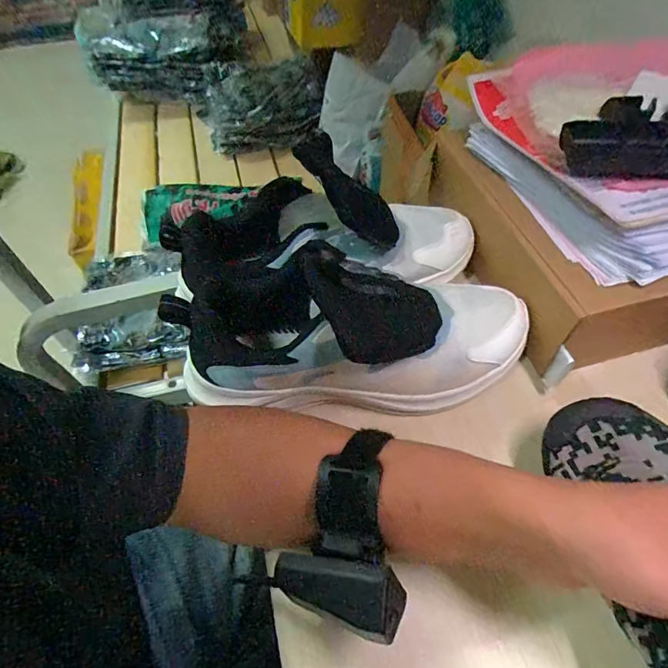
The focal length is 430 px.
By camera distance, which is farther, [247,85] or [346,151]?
[247,85]

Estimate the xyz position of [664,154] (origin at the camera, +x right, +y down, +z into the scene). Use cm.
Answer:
(26.0, -14.1, 34.0)

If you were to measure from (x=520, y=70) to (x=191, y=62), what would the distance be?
1.10 metres

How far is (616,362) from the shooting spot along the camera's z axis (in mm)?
378

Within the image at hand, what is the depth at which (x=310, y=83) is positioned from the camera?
1.10 m

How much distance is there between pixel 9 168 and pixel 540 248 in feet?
7.31

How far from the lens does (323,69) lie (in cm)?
103.6

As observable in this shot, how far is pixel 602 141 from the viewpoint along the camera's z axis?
0.35 metres

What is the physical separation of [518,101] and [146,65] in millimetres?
1265

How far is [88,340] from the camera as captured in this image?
0.74m

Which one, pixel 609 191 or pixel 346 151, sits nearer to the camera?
pixel 609 191

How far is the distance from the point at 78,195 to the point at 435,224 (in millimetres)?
1322

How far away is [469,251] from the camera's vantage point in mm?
410

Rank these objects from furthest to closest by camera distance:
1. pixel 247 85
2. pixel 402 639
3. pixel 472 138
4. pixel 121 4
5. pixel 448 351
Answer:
pixel 121 4 → pixel 247 85 → pixel 472 138 → pixel 448 351 → pixel 402 639

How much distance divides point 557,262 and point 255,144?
976mm

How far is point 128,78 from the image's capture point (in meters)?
1.31

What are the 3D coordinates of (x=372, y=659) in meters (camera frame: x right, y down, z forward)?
(0.024, 0.200, 0.265)

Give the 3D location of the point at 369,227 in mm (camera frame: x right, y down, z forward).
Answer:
(31, -92, 373)

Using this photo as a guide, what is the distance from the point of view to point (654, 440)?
26.4 cm

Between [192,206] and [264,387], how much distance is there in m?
0.78

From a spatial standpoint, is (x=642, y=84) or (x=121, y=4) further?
(x=121, y=4)

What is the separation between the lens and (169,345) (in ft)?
2.47

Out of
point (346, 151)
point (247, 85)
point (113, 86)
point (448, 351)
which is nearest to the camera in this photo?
point (448, 351)
